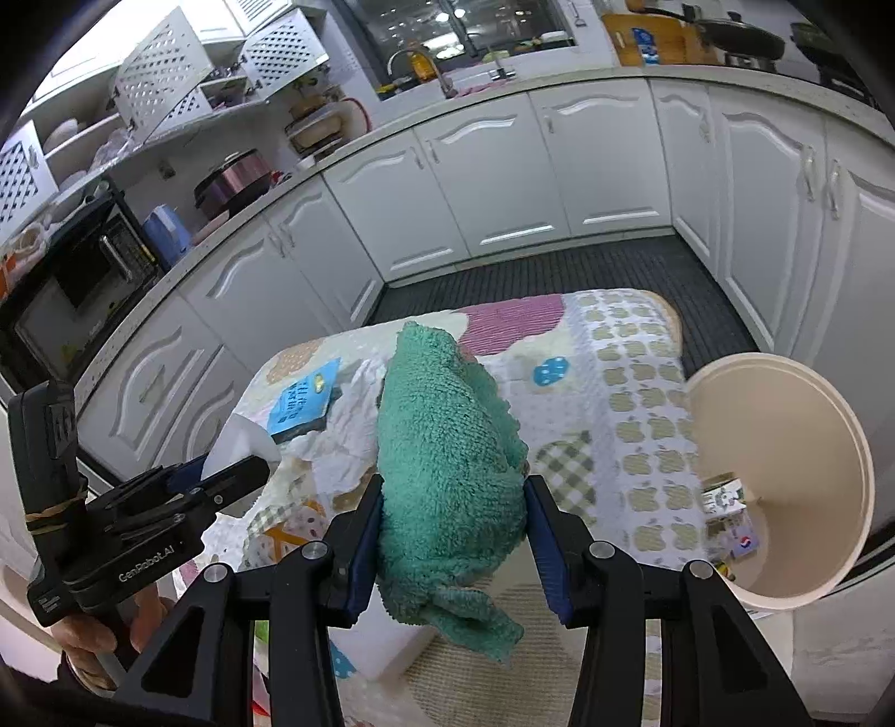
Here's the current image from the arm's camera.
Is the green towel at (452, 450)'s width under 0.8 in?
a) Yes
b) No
b
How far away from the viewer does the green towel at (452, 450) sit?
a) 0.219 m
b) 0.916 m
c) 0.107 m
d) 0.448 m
c
